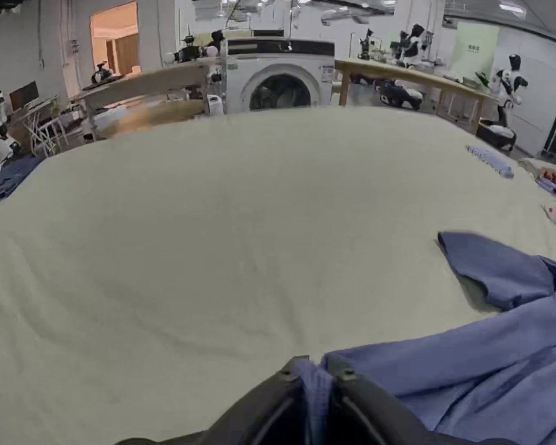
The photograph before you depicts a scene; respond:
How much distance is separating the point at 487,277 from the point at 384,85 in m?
4.524

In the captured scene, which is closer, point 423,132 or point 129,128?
point 423,132

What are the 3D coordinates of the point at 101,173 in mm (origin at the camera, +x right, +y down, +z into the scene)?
(-412, -121, 488)

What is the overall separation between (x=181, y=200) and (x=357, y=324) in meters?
0.309

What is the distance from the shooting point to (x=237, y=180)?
419mm

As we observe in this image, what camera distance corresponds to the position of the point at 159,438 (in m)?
0.130

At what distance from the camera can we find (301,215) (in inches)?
13.32

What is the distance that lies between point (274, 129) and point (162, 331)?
56.8 centimetres

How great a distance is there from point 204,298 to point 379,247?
0.213 metres

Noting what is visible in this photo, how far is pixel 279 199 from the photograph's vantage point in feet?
1.221

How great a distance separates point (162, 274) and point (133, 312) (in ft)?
0.183

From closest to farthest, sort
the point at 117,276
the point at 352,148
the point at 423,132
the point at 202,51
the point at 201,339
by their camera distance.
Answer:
the point at 201,339
the point at 117,276
the point at 352,148
the point at 423,132
the point at 202,51

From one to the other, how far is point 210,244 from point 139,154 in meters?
0.418

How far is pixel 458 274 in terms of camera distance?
24.9 cm

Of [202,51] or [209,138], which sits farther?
[202,51]

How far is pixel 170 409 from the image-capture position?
15.0 centimetres

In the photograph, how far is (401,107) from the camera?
3.653 m

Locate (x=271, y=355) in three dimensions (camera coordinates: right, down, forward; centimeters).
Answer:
(-0.8, 11.1, 18.9)

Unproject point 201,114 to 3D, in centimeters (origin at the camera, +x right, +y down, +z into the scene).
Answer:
(-49.0, -67.4, 144.7)

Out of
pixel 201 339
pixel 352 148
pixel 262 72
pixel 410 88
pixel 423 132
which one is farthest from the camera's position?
pixel 410 88

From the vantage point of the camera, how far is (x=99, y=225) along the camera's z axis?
33.5 cm

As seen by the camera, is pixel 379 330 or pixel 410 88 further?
pixel 410 88

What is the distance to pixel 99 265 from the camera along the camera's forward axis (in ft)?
0.891
